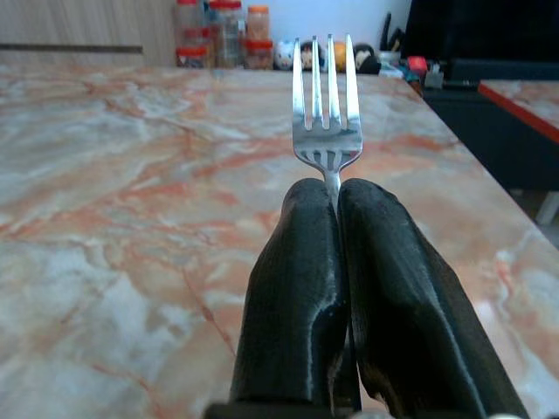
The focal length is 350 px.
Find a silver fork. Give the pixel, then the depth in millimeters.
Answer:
(327,141), 121 millimeters

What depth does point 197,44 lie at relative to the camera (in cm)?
127.6

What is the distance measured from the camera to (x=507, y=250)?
0.874 feet

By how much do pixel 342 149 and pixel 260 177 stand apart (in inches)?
9.56

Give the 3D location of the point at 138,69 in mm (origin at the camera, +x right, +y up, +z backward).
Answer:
(-309, 301, -774)

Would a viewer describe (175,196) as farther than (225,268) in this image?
Yes

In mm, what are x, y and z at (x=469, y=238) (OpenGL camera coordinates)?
(149, -25, -278)

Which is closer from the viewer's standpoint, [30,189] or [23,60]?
[30,189]

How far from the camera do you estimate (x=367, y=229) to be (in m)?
0.071

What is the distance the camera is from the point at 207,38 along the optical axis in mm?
1295

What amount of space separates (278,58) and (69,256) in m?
1.387

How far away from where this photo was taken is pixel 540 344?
0.197 metres

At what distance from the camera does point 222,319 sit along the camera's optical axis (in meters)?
0.210

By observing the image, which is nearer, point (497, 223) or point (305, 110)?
point (305, 110)

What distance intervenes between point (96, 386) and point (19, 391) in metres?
0.035

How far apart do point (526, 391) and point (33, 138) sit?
0.528 metres

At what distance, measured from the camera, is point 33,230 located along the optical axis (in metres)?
0.278

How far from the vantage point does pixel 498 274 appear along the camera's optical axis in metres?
0.244
